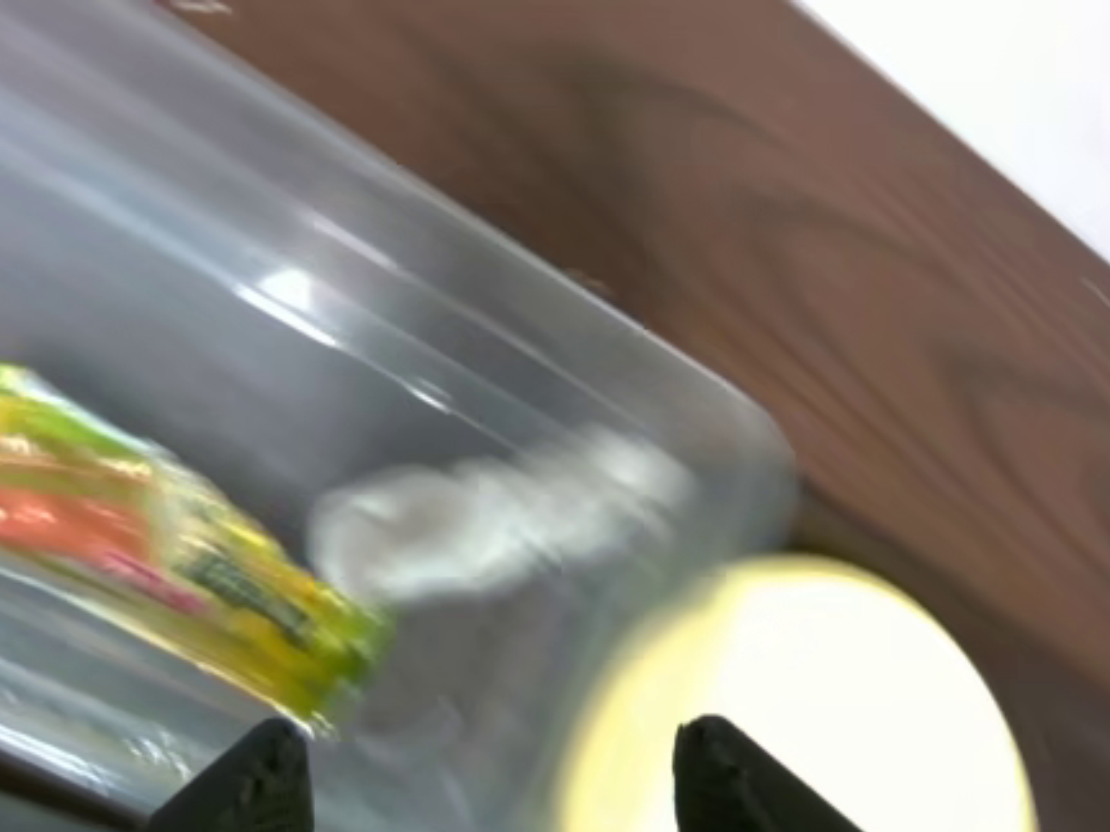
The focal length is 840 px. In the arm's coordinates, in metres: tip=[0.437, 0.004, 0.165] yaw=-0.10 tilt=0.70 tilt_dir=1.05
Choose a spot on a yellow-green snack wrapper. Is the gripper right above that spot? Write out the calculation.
Yellow-green snack wrapper: pixel (24, 488)
Where the gripper would land: (305, 669)
Offset right in the picture ~ -0.076 m
Offset up in the picture ~ 0.047 m
Picture right, in the arm's axes = (cos(yaw), sin(yaw)) = (cos(-0.10), sin(-0.10)) = (0.995, -0.100)
Picture up, in the arm's axes = (-sin(yaw), cos(yaw)) = (0.100, 0.995)
Move = offset right * picture right + offset up * picture up = -0.076 * (0.995, -0.100) + 0.047 * (0.100, 0.995) = (-0.071, 0.054) m
Goal = tip + move = (0.437, 0.004) + (-0.071, 0.054) = (0.366, 0.058) m
Distance to move = sqrt((-0.071)**2 + 0.054**2) = 0.089 m
Lined up (within 0.02 m)? 0.089 >= 0.02, so no
